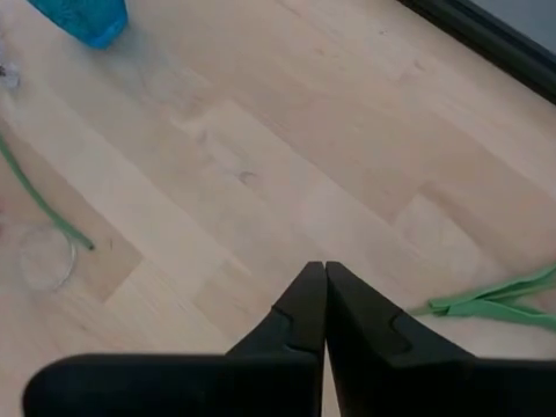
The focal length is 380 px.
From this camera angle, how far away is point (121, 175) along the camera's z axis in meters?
0.313

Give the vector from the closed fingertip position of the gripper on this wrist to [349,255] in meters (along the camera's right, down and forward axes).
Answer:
(0.040, 0.016, 0.174)

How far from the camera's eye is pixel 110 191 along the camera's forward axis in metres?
0.311

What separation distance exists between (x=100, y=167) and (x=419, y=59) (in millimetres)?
280

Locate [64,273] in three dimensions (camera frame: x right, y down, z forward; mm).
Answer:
(-169, 52, 301)

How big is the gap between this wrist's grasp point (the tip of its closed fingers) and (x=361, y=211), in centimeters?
18.7

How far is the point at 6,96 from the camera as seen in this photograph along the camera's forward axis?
1.109 ft

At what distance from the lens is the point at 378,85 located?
306 mm

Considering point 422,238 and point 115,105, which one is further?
point 115,105

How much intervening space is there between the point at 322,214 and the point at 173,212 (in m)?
0.119

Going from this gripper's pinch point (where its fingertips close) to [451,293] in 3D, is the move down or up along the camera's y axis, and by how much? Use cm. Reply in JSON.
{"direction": "down", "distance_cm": 4.3}

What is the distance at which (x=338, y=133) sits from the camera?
302 mm

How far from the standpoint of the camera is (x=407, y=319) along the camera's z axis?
70 mm

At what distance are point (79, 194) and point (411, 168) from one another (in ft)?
0.886

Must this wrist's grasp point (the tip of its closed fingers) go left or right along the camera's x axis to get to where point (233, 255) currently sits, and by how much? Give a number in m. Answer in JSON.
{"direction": "left", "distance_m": 0.049}

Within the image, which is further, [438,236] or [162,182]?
[162,182]

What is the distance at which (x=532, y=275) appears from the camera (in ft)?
0.867

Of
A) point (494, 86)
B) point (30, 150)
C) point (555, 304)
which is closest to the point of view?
point (555, 304)

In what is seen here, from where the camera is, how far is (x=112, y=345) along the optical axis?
28.6 centimetres

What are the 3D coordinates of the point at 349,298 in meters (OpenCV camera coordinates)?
(0.015, 0.019, 0.079)

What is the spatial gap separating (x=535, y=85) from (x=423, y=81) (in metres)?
0.087

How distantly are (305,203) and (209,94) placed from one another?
0.408 feet

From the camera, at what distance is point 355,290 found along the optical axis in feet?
0.274

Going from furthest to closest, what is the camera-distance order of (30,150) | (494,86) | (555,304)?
(30,150) → (494,86) → (555,304)

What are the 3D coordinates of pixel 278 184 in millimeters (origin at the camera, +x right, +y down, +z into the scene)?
(1, -19, 298)

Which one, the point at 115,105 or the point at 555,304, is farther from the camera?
the point at 115,105
